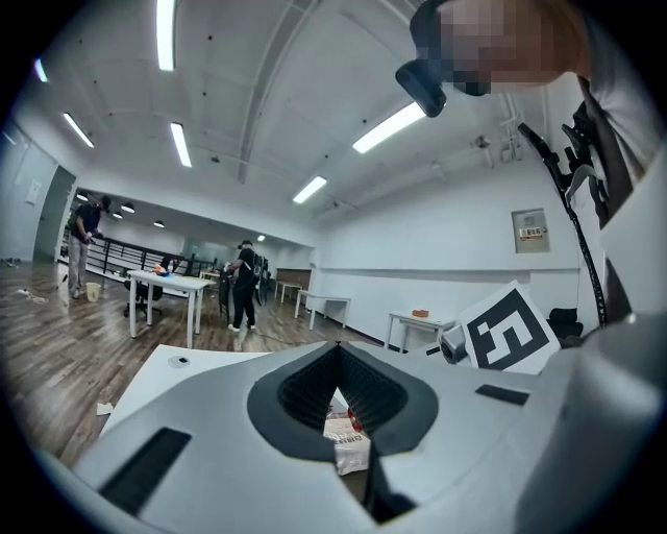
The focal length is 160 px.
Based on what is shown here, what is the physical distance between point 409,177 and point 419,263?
1.535m

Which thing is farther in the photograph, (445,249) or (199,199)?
(199,199)

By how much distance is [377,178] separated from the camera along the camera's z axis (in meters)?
2.854

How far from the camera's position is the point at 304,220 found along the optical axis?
4732 millimetres

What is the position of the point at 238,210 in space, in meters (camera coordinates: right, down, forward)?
(-2.595, -1.452, 3.656)

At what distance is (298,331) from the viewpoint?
283.9 centimetres

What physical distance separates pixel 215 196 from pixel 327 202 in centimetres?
302.3

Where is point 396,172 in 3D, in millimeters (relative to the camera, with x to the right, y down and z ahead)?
(1068, -1653, 2489)

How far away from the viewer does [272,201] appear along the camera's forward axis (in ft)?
13.635

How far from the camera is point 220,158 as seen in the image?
2774mm

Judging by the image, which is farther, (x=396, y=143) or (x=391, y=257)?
(x=391, y=257)

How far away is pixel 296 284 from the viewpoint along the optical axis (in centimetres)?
567.3

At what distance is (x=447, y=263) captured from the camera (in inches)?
79.63

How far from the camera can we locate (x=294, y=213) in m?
4.539

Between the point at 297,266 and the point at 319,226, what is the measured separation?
166.9 centimetres

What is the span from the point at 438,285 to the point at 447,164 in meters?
1.895

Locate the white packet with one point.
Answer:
(349,439)

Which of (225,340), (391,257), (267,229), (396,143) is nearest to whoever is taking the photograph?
(225,340)
